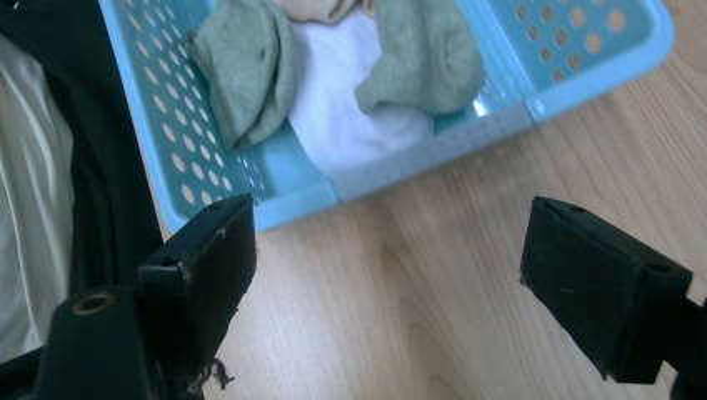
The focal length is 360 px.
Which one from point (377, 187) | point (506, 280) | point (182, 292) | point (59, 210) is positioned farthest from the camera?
point (59, 210)

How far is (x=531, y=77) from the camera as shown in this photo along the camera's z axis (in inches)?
8.67

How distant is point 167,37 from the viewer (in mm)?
203

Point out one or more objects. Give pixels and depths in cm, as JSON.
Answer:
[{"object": "socks", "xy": [426, 54], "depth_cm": 17.9}]

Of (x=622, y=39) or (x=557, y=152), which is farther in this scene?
(x=557, y=152)

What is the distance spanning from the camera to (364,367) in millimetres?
202

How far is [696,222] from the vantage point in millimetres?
204

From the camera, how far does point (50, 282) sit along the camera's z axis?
22.8 cm

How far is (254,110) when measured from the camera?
0.653ft

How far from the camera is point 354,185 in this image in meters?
0.136

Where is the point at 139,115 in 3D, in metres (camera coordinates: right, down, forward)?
(-0.087, -0.034, 0.147)

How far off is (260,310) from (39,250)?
5.86 inches

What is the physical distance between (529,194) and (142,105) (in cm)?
20.4

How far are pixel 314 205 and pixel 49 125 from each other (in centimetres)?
23.0

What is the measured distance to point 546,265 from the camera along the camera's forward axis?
88 mm

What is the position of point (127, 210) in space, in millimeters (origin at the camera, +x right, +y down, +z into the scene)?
(-157, 8, 251)

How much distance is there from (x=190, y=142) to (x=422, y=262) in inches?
5.51

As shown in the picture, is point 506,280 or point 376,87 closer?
point 376,87
